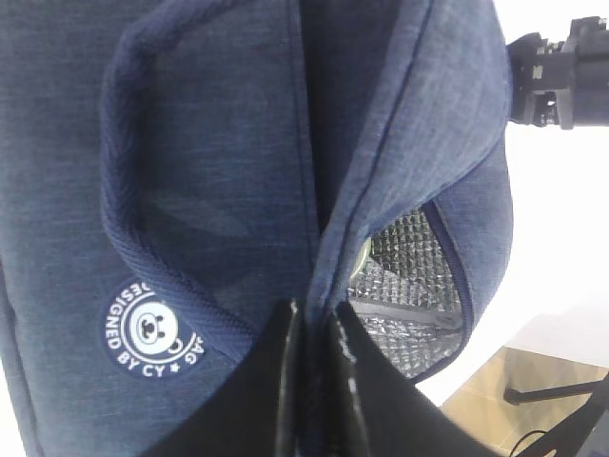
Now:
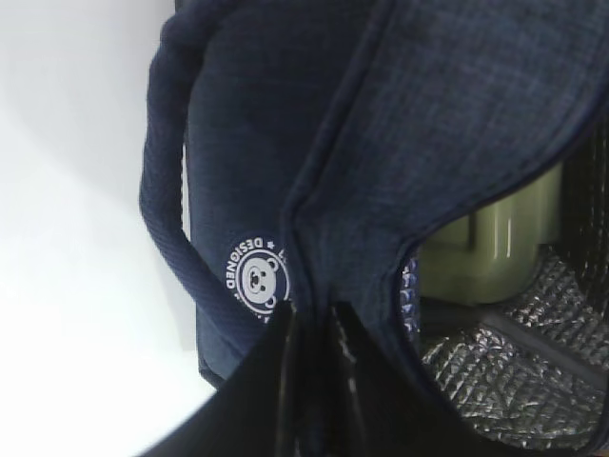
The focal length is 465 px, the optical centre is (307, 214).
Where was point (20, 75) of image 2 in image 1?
out of view
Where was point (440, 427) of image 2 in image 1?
on the gripper
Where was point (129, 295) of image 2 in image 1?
out of view
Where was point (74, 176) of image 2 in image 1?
out of view
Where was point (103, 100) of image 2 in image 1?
out of view
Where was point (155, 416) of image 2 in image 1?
out of view
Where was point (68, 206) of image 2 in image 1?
out of view
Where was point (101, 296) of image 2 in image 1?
out of view
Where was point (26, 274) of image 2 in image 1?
out of view
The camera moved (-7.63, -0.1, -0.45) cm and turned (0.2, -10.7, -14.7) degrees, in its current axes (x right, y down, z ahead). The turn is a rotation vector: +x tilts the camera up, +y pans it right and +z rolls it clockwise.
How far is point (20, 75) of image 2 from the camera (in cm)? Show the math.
In image 1: out of view, so can't triangulate
Depth by eye: about 17.0 cm
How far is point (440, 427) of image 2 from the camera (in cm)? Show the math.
In image 1: it moves with the camera, so can't triangulate
Depth by eye: about 6.7 cm
